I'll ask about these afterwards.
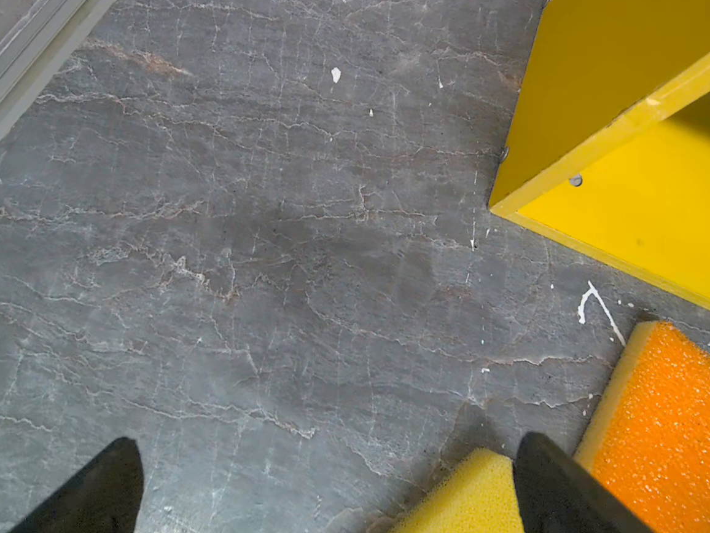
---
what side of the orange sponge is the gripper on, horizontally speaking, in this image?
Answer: left
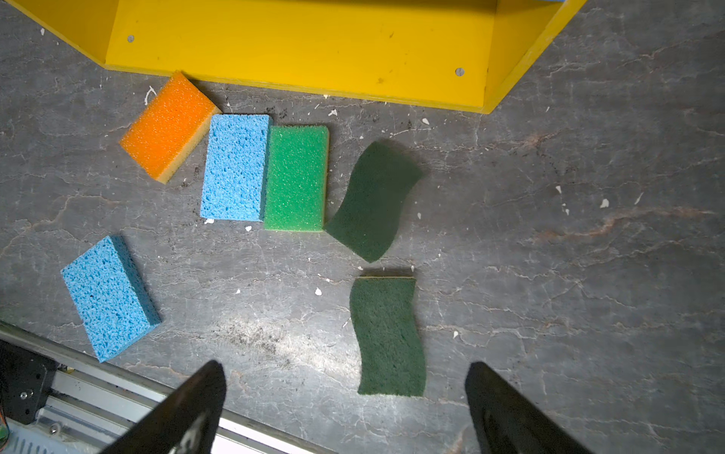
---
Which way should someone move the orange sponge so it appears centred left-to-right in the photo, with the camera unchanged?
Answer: right
